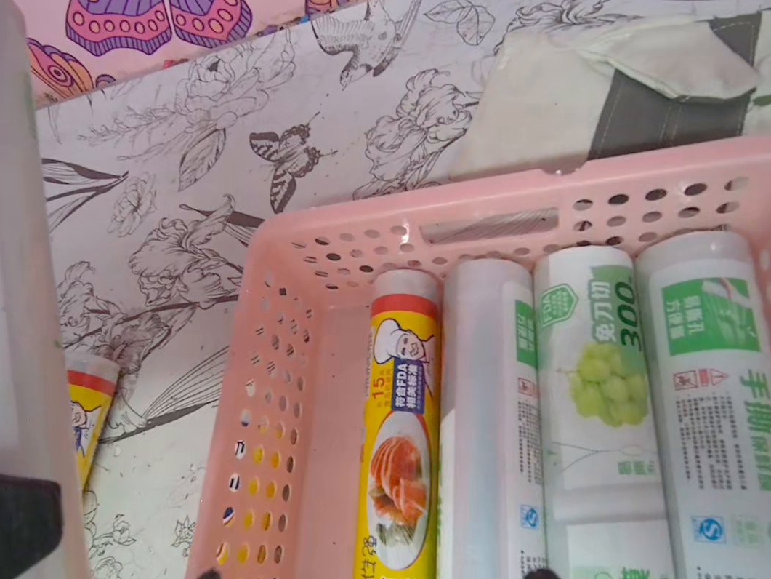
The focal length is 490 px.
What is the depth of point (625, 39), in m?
0.318
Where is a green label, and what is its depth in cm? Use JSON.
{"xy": [708, 309], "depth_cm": 20.8}
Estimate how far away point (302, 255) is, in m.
0.282
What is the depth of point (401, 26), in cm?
42.0
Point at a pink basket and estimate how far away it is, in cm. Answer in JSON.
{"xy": [277, 513], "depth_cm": 25.9}
